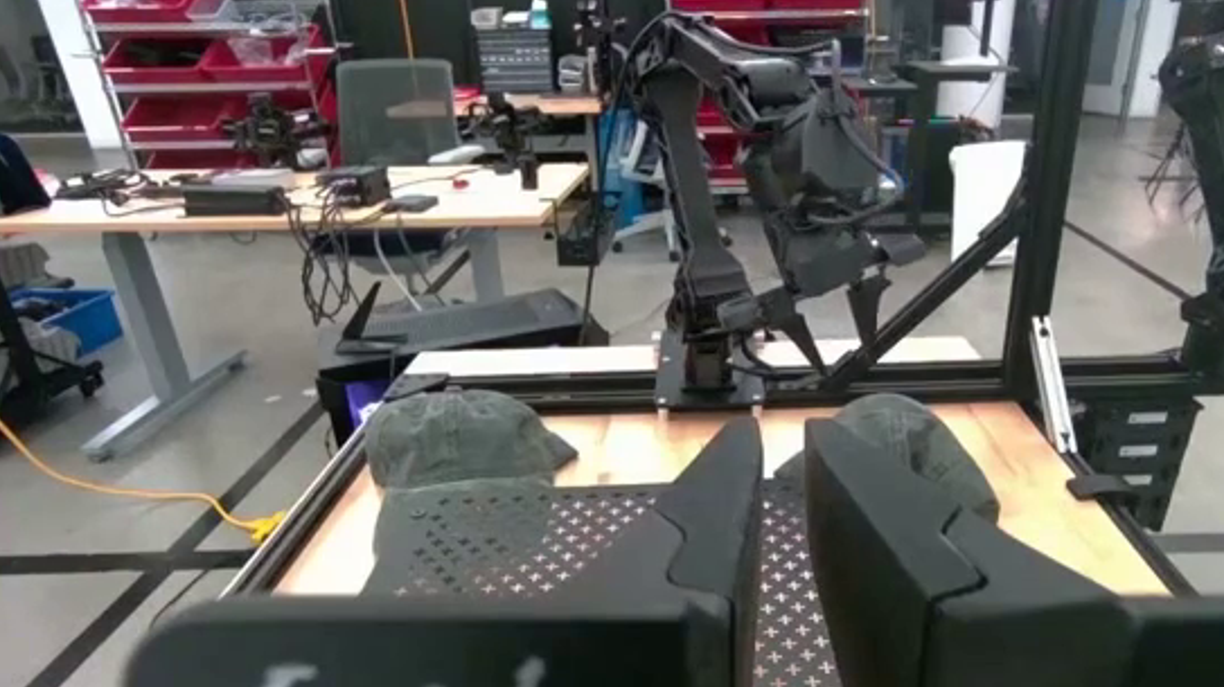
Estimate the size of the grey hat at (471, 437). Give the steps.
Physical size ≈ 17.4 cm
Edge pixels: (365, 443), (552, 433)
Size in pixels = √((552 - 365)² + (443 - 433)²) = 187 px
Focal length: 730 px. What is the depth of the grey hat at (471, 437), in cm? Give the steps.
Distance from the camera = focal length · physical size / size in pixels = 730 · 17.4 / 187 = 67.9 cm
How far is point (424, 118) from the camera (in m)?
2.84
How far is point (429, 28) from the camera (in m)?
4.39
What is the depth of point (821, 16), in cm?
369.4
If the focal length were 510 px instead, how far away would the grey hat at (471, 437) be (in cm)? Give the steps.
Distance from the camera = focal length · physical size / size in pixels = 510 · 17.4 / 187 = 47.5 cm
